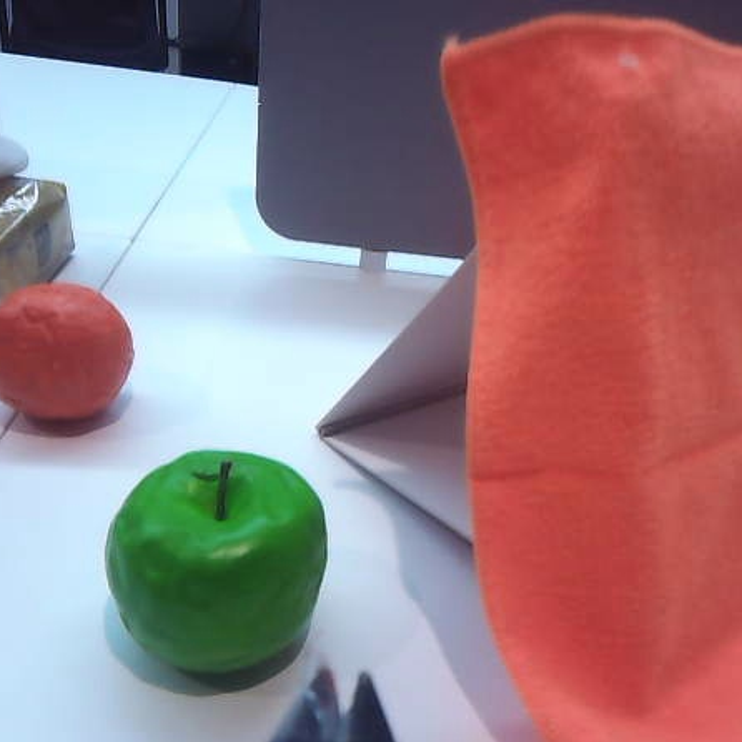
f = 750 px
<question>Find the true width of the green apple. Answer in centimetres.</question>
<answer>8</answer>
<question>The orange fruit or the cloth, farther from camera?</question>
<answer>orange fruit</answer>
